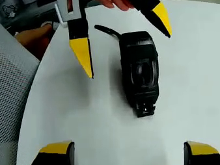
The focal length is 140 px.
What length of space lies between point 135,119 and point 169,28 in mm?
131

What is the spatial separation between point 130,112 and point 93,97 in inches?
2.46

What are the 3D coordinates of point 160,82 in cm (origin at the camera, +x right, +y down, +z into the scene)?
(8.1, 0.1, 21.1)

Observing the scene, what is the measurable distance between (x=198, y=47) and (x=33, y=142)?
0.362 meters

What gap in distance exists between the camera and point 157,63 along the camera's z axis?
0.506ft

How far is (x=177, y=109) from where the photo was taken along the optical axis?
0.179 meters

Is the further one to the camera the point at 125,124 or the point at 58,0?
the point at 125,124

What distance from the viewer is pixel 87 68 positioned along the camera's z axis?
0.515 feet

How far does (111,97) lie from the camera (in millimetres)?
212

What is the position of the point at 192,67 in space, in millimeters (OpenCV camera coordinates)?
(151, -28, 219)

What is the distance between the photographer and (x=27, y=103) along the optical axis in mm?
232

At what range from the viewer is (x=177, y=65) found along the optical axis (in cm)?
22.7

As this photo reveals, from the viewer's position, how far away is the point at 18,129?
0.229 meters

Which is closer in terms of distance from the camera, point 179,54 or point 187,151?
point 187,151

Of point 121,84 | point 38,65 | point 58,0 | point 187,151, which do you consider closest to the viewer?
point 187,151

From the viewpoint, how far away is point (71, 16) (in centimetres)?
13.7
